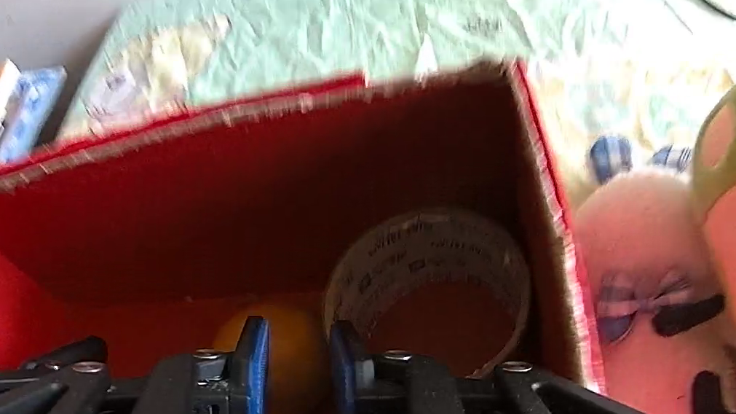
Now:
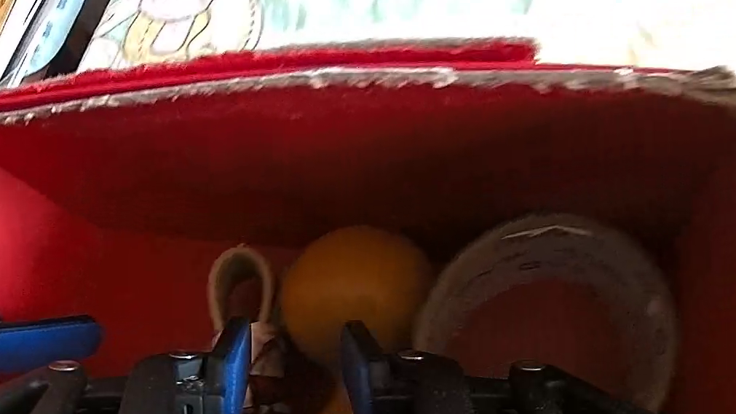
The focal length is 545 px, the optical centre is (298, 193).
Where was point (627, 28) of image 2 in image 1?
hidden
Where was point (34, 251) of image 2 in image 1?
[15, 322]
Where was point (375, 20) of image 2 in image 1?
hidden
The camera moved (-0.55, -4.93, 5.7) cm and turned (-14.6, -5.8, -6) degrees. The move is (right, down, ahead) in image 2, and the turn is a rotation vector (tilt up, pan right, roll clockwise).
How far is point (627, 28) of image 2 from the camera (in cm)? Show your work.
Same point in image 1: hidden, so can't triangulate
Depth ≈ 24.4 cm
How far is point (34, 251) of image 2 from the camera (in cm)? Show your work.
Same point in image 1: (15, 322)
Lens distortion: too large to triangulate
Depth ≈ 27.6 cm
